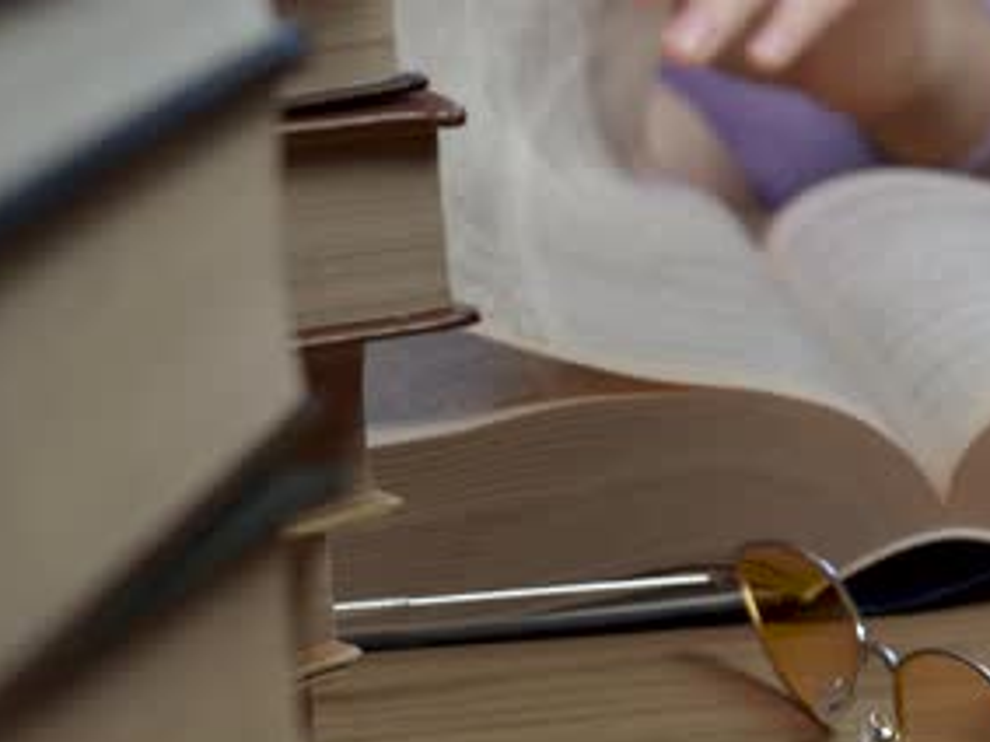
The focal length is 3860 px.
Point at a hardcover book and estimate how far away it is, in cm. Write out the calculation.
Position in the image: (369, 218)
Edges: (365, 337), (372, 103)
Apparent size = √((372 - 365)² + (337 - 103)²) = 234 px
Real size ≈ 4.3 cm
Distance from the camera = focal length · real size / apparent size = 3860 · 4.3 / 234 = 70.9 cm
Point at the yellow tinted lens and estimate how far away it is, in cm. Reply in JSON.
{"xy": [960, 733], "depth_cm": 74.8}
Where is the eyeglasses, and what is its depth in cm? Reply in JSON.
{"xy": [820, 677], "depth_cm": 79.4}
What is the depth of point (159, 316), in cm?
47.3
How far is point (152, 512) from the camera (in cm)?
47.2
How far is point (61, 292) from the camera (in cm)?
45.6
